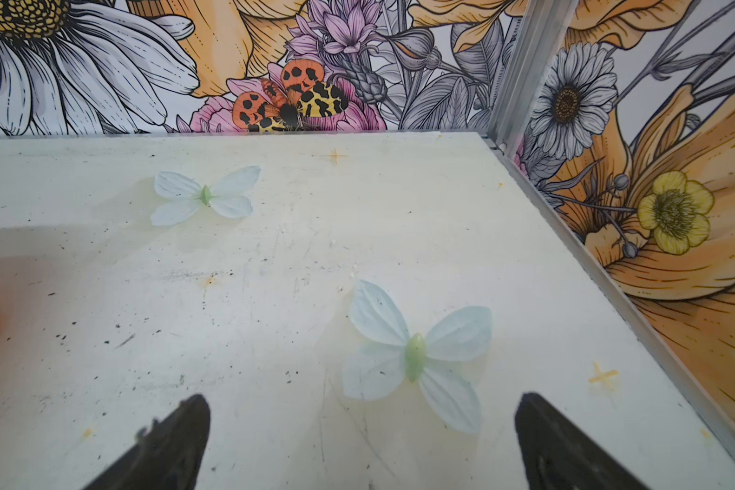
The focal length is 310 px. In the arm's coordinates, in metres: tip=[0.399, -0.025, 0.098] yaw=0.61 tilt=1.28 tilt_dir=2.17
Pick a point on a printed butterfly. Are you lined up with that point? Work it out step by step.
Printed butterfly: pixel (305, 97)
Spot straight below the gripper: (354, 473)
Gap right in the picture ≈ -0.074 m
Gap up in the picture ≈ 0.379 m
Picture right, in the arm's axes = (cos(yaw), sin(yaw)) = (cos(0.61), sin(0.61)) = (0.820, 0.573)
Picture up, in the arm's axes = (-sin(yaw), cos(yaw)) = (-0.573, 0.820)
Move = gap right × picture right + gap up × picture up = -0.074 × (0.820, 0.573) + 0.379 × (-0.573, 0.820) = (-0.278, 0.268) m
New position = tip + move = (0.399, -0.025) + (-0.278, 0.268) = (0.121, 0.243) m
Length of the move = √((-0.278)² + 0.268²) = 0.386 m
Lined up (within 0.02 m)? 0.386 ≥ 0.02, so no
